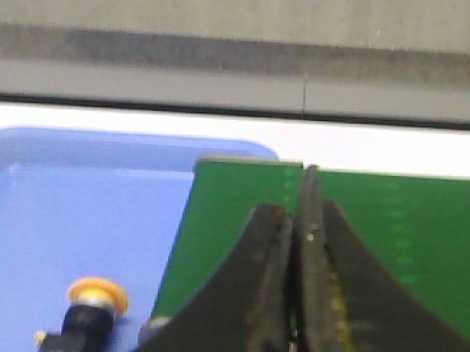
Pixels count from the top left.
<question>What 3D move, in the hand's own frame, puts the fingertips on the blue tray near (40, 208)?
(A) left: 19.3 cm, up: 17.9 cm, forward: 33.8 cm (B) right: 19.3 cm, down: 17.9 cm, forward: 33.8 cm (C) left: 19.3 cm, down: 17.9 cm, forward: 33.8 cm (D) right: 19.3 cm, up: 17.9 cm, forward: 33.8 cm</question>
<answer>(C)</answer>
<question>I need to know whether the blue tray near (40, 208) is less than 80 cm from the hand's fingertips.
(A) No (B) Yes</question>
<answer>(B)</answer>
